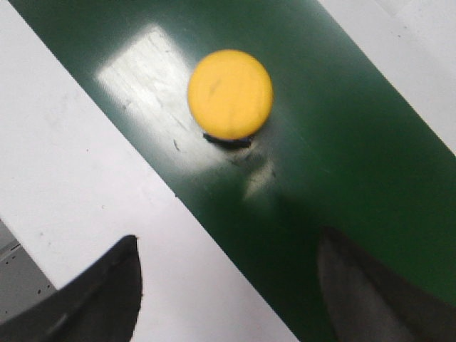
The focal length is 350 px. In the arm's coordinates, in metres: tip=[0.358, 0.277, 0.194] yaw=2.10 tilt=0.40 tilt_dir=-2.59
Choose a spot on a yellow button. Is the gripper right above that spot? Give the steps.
Yellow button: pixel (230, 85)
Spot straight below the gripper: (234, 220)
Error right in the picture ≈ -0.001 m
Error up in the picture ≈ 0.068 m
Picture right, in the arm's axes = (cos(yaw), sin(yaw)) = (cos(2.10), sin(2.10)) = (-0.505, 0.863)
Picture up, in the arm's axes = (-sin(yaw), cos(yaw)) = (-0.863, -0.505)
Move = error right × picture right + error up × picture up = -0.001 × (-0.505, 0.863) + 0.068 × (-0.863, -0.505) = (-0.058, -0.035) m
Goal = tip + move = (0.358, 0.277) + (-0.058, -0.035) = (0.300, 0.242) m
Length of the move = √((-0.058)² + (-0.035)²) = 0.068 m
Lined up (within 0.02 m)? 0.068 ≥ 0.02, so no
